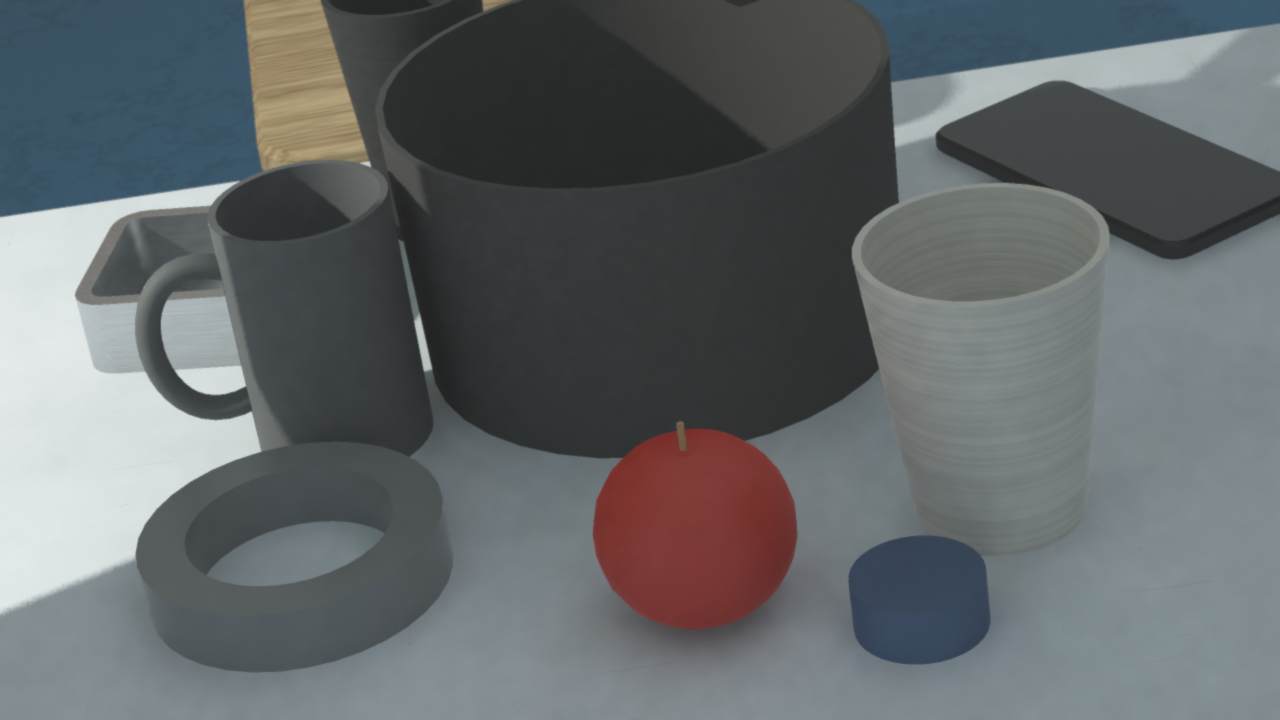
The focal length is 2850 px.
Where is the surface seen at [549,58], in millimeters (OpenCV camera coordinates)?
(-38, -126, 1195)

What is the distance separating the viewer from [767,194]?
1031mm

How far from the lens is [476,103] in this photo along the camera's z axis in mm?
1181

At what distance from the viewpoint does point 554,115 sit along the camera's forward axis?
3.957 ft

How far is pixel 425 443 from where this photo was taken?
1.106 metres

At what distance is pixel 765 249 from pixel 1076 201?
122 millimetres

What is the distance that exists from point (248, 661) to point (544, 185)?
0.307m

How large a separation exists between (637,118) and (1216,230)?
248mm

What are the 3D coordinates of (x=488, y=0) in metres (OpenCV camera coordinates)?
(-0.129, -0.306, 2.423)

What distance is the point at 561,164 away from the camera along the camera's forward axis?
1.217 m

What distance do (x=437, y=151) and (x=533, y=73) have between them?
2.30 inches

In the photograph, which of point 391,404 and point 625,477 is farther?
point 391,404

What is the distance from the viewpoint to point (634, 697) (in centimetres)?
94.7

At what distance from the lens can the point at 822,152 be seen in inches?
40.94

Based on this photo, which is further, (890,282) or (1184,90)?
(1184,90)

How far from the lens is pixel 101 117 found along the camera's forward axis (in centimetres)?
346.8

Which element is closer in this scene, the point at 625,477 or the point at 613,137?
the point at 625,477
